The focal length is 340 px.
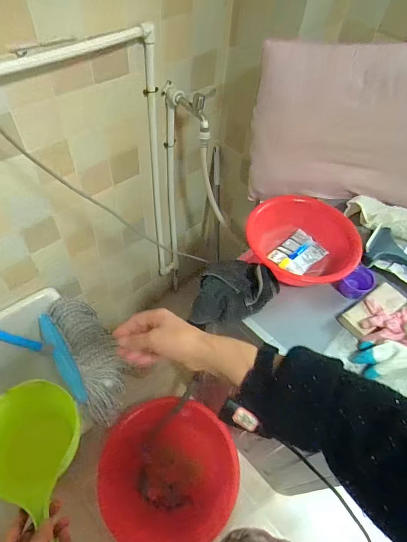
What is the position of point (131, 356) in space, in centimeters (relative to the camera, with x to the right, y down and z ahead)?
(-10.8, 12.8, 50.5)

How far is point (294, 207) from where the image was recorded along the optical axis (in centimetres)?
83.3

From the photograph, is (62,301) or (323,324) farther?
(62,301)

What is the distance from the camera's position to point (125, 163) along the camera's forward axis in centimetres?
102.0

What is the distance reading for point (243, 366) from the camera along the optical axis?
1.297ft

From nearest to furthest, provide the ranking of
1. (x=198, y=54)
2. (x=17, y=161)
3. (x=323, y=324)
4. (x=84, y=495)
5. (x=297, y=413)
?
1. (x=297, y=413)
2. (x=323, y=324)
3. (x=17, y=161)
4. (x=198, y=54)
5. (x=84, y=495)

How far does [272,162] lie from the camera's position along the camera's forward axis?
3.064 feet

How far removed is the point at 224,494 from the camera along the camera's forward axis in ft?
3.902

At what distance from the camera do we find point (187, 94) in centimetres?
99.2

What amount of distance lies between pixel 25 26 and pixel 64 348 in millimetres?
802

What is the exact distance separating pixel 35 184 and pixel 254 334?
0.665 metres

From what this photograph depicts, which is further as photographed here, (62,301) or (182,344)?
(62,301)

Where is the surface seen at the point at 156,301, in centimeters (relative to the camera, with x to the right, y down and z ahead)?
(-24.4, 15.8, 174.2)

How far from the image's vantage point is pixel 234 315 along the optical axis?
711 mm

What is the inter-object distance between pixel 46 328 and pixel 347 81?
1098 mm

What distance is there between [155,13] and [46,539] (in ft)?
3.230

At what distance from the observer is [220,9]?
0.852m

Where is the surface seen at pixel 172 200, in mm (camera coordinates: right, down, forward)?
(-119, -270, 1295)

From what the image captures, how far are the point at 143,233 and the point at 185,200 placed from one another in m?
0.228

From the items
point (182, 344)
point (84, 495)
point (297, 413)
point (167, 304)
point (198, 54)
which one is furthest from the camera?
point (167, 304)

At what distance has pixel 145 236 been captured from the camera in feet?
4.367

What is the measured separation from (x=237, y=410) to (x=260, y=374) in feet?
0.202

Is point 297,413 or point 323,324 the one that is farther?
point 323,324
